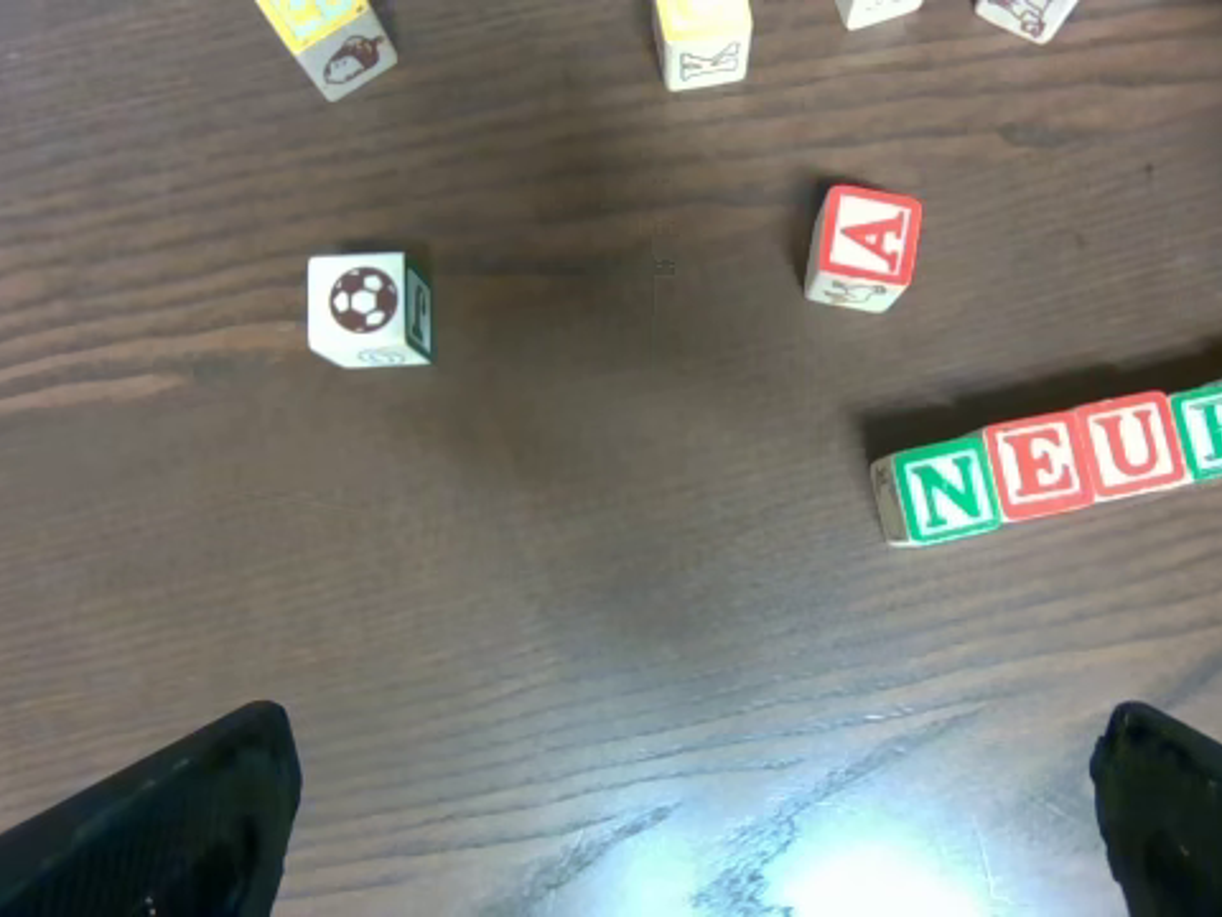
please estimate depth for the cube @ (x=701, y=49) Approx. 27.3 centimetres.
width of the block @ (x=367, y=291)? Approx. 3.7 centimetres.
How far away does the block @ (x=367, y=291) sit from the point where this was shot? Approx. 25.4 centimetres.
